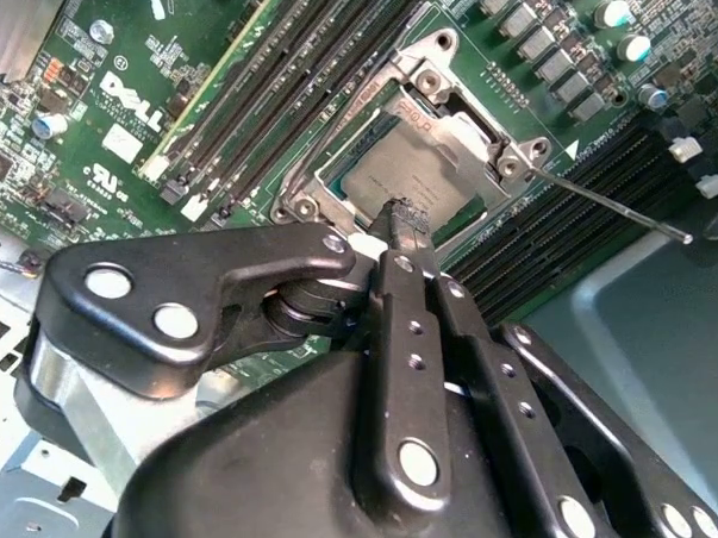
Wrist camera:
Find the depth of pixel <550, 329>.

8.3 in.

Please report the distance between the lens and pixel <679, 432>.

5.8 in.

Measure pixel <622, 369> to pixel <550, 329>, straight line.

1.6 in.

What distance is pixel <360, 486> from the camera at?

2.5 in.

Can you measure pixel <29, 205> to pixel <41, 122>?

1.8 in.

